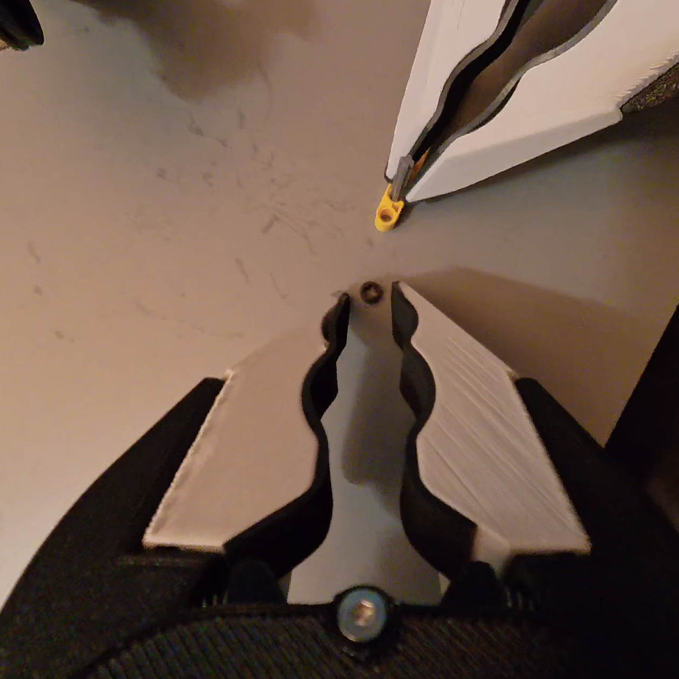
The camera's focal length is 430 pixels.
As seen in the photo, which lies farther from the camera: the spot at (178, 434) or the grey table near (78, 274)?
Answer:
the grey table near (78, 274)
the camera and the spot at (386, 224) less than 0.3 metres apart? (Y/N)
Answer:
Y
Q: distance between the grey table near (78, 274) and the connector near (388, 211)?
Answer:
0.114 metres
Could you estimate how far the connector near (388, 211) is from the camera?
Answer:
0.153 metres
